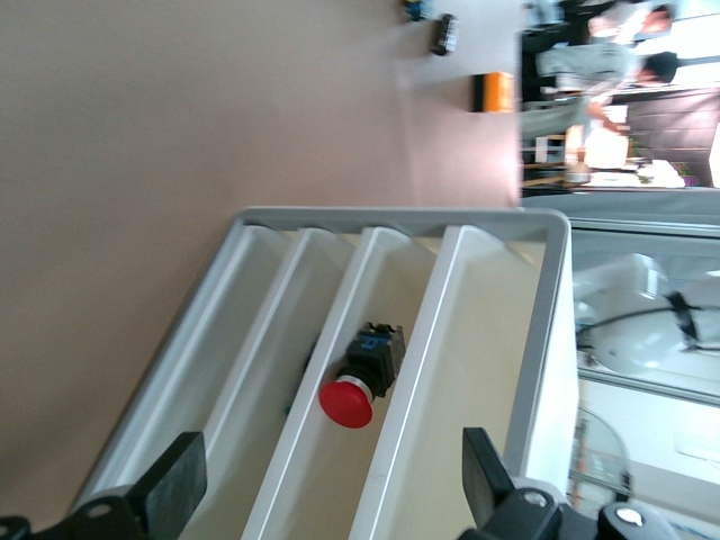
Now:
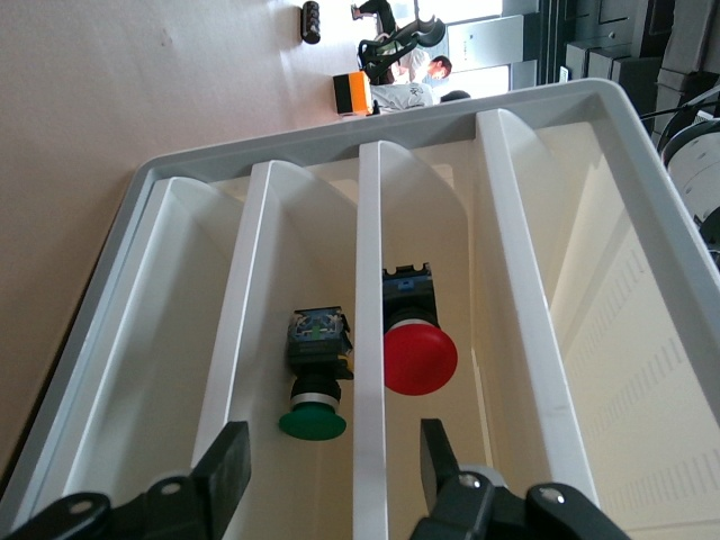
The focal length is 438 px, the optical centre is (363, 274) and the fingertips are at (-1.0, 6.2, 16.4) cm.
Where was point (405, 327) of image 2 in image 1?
[341, 383]
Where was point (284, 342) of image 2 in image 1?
[303, 352]
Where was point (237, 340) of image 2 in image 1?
[250, 355]
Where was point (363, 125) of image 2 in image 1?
[374, 214]
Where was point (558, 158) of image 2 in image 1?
[526, 264]
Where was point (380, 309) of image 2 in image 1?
[324, 366]
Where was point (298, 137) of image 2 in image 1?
[329, 215]
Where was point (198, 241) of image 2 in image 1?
[270, 266]
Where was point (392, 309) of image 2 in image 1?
[352, 362]
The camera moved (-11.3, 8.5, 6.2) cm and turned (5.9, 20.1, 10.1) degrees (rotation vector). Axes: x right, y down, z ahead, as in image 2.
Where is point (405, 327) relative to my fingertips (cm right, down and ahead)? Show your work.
Same point in image 1: (341, 383)
Lens distortion: small
Corrected for the turn = (341, 383) rotated by (-5.9, -20.1, -10.1) degrees = (201, 460)
Disparity in x = 201 - 405 = -204 px
Pixels from centre = 201 - 363 = -162 px
Depth = (focal length * move right - pixels from centre * move ahead) / disparity = (438 * (-11.3) - (-162) * 6.2) / (-204) = (-4949.4 - (-1004.4)) / (-204) = -3945 / (-204) = 19.3 cm
Right of the camera = (x - centre x) * depth / focal length = (405 - 363) * 19.3 / 438 = 1.9 cm
Down from the camera = (y - centre y) * depth / focal length = (327 - 274) * 19.3 / 438 = 2.3 cm
From the fingertips = (right, down, depth) - fingertips = (1.9, 2.3, 19.3) - (-1.0, 6.2, 16.4) = (2.9, -3.9, 2.9) cm
Between the fingers? no
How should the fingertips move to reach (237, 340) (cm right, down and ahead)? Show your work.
Same point in image 1: (250, 355)
Lens distortion: small
Corrected for the turn = (250, 355) rotated by (-5.9, -20.1, -10.1) degrees = (81, 459)
Disparity in x = 81 - 237 = -156 px
Pixels from centre = 81 - 363 = -282 px
Depth = (focal length * move right - pixels from centre * move ahead) / disparity = (438 * (-11.3) - (-282) * 6.2) / (-156) = (-4949.4 - (-1748.4)) / (-156) = -3201 / (-156) = 20.5 cm
Right of the camera = (x - centre x) * depth / focal length = (237 - 363) * 20.5 / 438 = -5.9 cm
Down from the camera = (y - centre y) * depth / focal length = (340 - 274) * 20.5 / 438 = 3.1 cm
From the fingertips = (right, down, depth) - fingertips = (-5.9, 3.1, 20.5) - (-1.0, 6.2, 16.4) = (-4.9, -3.1, 4.1) cm
Between the fingers? no
